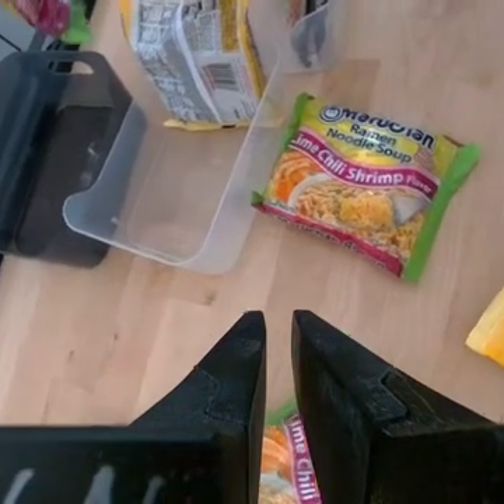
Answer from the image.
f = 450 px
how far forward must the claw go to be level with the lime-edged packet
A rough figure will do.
24 cm.
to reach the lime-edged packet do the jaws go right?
Yep.
